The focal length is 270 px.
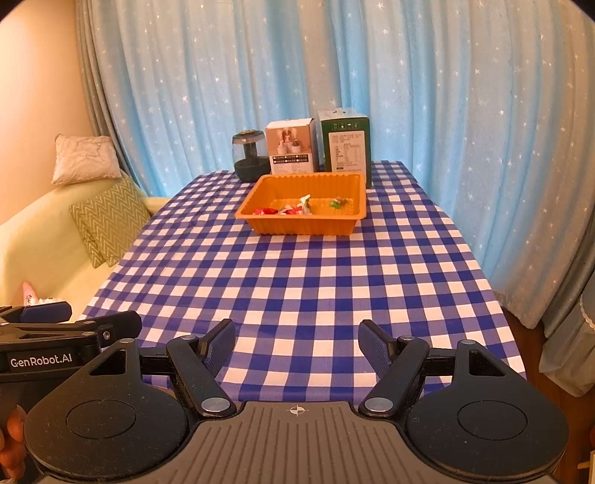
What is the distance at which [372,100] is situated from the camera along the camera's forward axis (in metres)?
0.836

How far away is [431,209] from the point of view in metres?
0.619

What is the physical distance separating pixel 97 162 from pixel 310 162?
126.5 centimetres

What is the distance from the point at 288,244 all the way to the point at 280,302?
16.7cm

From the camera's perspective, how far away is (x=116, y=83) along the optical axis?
1.106 metres

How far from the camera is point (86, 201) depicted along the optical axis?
1137 millimetres

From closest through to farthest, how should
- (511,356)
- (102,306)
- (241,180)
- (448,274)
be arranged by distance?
(511,356) < (448,274) < (102,306) < (241,180)

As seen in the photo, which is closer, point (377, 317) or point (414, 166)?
point (377, 317)

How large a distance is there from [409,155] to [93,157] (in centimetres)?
161.1

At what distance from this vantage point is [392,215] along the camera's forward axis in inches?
24.47

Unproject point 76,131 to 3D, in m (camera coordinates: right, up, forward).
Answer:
(-1.433, 0.818, 1.248)

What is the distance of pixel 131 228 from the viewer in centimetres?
129.3

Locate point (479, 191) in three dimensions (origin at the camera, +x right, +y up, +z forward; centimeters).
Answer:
(69.9, 25.1, 87.3)

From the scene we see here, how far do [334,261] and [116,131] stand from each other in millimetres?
1626

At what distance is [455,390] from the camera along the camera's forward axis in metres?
0.057

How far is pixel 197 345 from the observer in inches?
3.72

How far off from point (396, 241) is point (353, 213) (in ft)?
0.451

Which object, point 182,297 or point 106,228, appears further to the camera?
point 106,228

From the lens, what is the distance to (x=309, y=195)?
26.24 inches

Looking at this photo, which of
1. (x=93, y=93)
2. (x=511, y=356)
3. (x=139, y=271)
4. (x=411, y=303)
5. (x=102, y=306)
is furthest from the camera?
(x=93, y=93)

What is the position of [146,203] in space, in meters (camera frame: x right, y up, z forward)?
(-0.871, 0.314, 1.431)

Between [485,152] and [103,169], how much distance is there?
6.019ft

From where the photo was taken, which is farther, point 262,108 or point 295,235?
point 262,108
